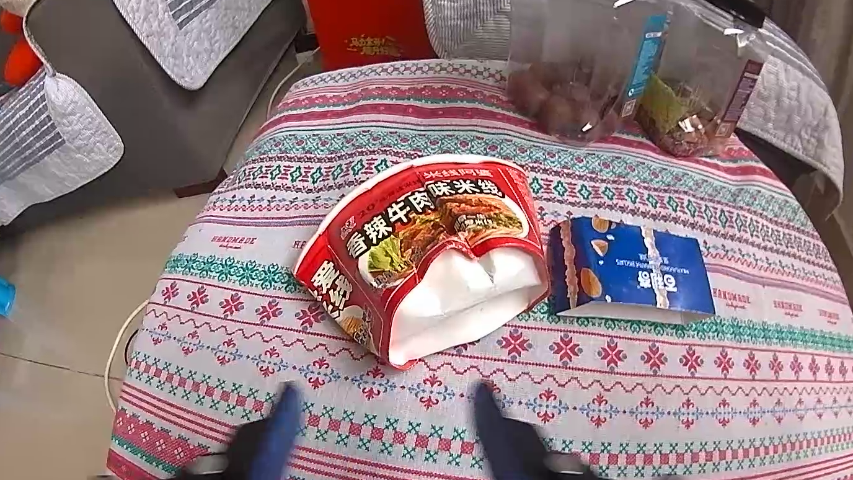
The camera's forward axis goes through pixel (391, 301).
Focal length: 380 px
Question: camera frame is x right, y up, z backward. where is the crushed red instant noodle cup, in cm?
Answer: (1.7, 1.7, -16.3)

